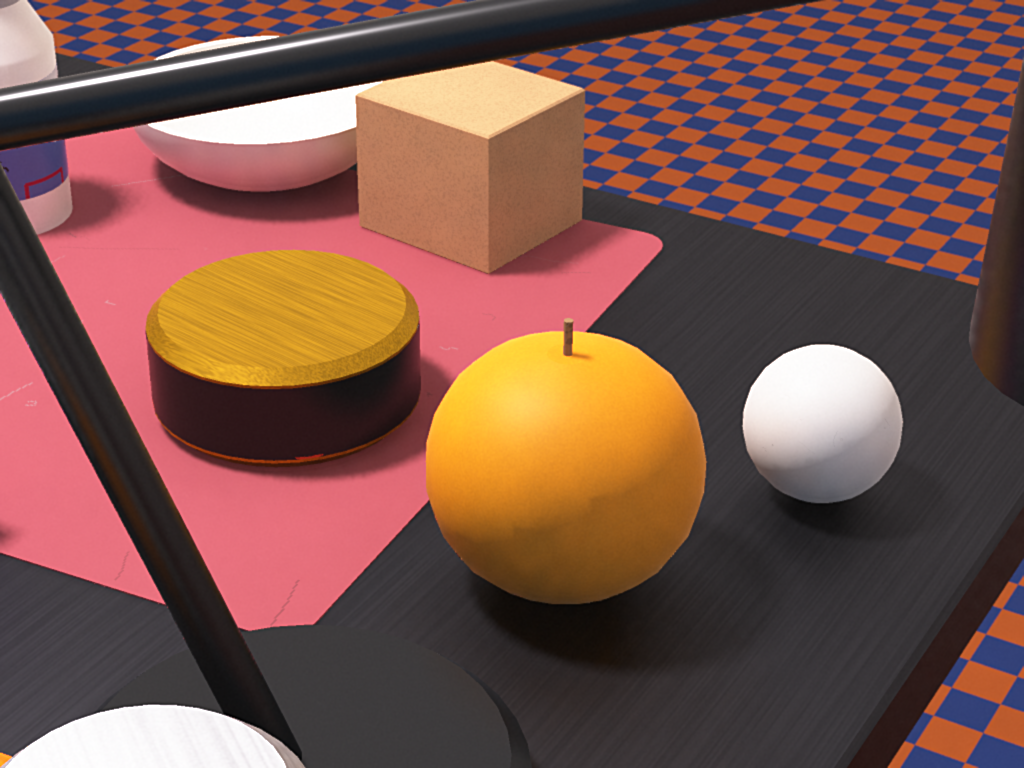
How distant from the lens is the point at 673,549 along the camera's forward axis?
0.55m

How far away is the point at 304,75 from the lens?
0.39m

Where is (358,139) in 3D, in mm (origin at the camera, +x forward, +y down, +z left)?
(748, -89, 56)

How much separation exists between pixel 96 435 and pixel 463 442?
0.424 ft

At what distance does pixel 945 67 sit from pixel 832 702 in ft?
7.34

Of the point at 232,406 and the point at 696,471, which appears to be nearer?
the point at 696,471

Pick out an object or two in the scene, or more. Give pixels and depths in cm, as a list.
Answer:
- box (471,161): 71.7 cm

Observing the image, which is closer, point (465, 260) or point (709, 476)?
point (709, 476)

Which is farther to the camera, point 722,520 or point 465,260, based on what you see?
point 465,260

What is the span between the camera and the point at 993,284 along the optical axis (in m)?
0.42

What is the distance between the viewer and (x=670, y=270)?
0.74 metres

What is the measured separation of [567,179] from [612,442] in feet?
0.80

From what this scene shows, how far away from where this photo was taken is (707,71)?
2.65 m

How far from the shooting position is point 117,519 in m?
0.60

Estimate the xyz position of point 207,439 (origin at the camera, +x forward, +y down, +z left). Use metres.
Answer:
(0.622, 0.017, 0.092)

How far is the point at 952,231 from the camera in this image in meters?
2.25

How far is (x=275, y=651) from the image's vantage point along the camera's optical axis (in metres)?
0.52

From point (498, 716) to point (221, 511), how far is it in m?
0.14
